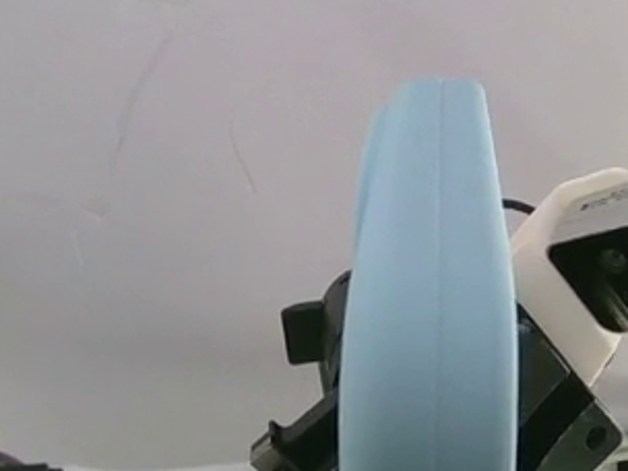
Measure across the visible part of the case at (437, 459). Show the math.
Physical size ≈ 1.4 cm
Edge pixels: (339, 459), (513, 459)
Size in pixels = 513 − 339 = 174 px
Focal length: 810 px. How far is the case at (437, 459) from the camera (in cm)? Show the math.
Distance = focal length × physical size ÷ size in pixels = 810 × 1.4 ÷ 174 = 6.5 cm
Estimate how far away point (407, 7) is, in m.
0.706
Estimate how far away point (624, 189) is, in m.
0.246
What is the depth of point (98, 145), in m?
0.717
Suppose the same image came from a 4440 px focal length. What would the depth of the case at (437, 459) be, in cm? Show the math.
Distance = focal length × physical size ÷ size in pixels = 4440 × 1.4 ÷ 174 = 35.7 cm
